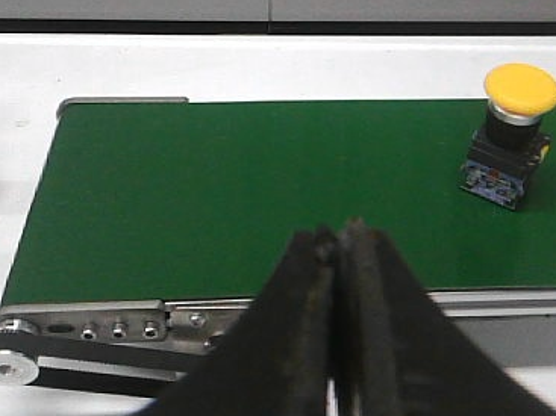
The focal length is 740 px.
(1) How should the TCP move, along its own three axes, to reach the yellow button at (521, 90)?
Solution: right 10.1 cm / down 5.4 cm / forward 26.9 cm
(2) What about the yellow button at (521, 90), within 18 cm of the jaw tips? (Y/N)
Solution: N
